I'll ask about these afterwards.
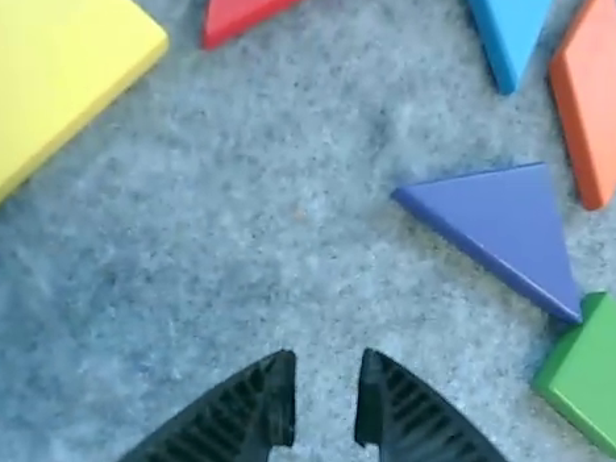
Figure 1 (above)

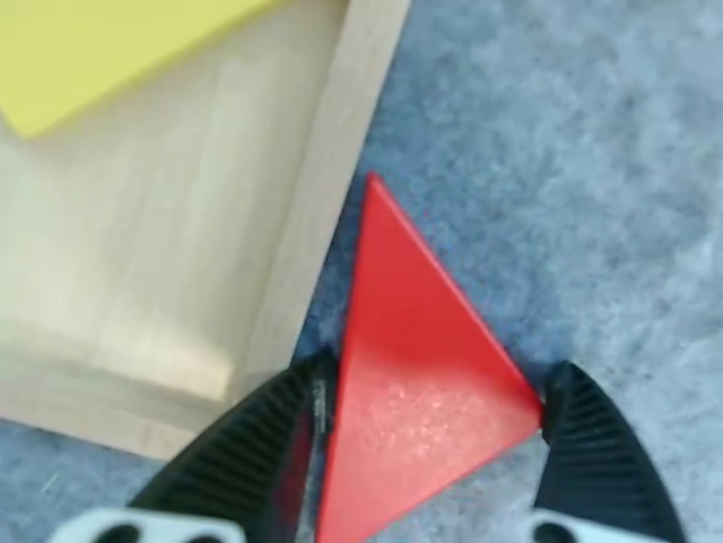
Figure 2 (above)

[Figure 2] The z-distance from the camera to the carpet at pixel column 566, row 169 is ten centimetres.
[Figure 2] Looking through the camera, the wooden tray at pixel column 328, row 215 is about ten centimetres away.
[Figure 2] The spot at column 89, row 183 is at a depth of ten centimetres.
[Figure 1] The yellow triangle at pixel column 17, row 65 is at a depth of fourteen centimetres.
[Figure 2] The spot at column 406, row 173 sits ten centimetres from the camera.
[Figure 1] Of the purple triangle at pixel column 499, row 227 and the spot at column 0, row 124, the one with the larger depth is the purple triangle at pixel column 499, row 227.
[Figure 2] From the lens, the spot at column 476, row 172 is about ten centimetres away.
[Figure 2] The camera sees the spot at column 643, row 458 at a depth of nine centimetres.
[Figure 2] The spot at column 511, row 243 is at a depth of eleven centimetres.
